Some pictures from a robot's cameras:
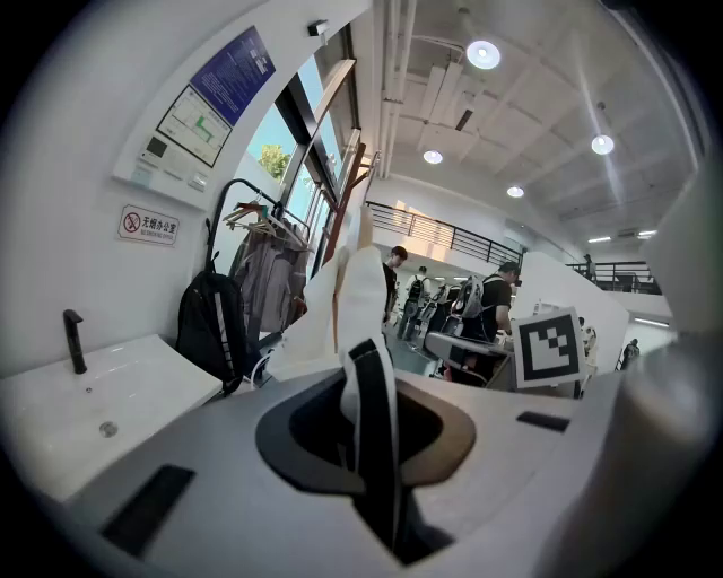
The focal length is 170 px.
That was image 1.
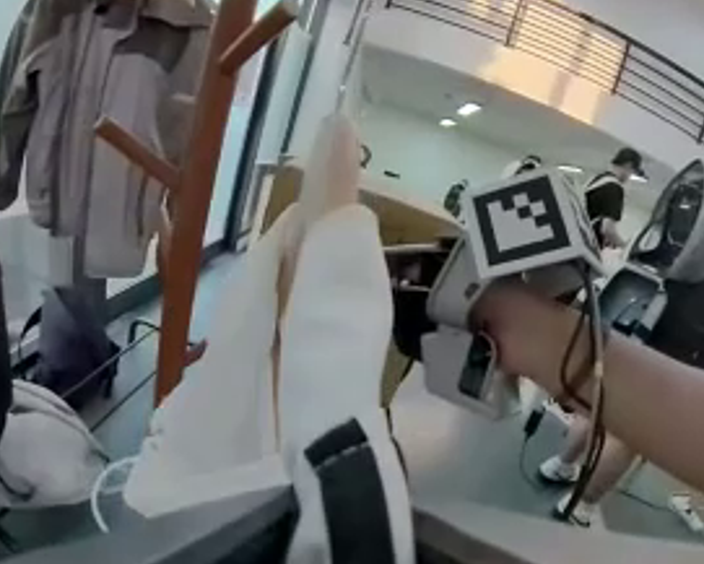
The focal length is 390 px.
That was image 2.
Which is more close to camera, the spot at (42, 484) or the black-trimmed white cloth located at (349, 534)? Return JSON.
{"answer": "black-trimmed white cloth located at (349, 534)"}
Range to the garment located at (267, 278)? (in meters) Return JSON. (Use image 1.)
{"answer_m": 1.16}
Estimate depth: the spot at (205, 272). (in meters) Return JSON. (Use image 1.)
{"answer_m": 0.57}
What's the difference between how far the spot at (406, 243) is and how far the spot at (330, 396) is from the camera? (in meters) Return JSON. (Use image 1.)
{"answer_m": 5.11}
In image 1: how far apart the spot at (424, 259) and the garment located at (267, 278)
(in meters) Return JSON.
{"answer_m": 4.96}
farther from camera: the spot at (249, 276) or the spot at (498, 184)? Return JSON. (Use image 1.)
{"answer": "spot at (498, 184)"}
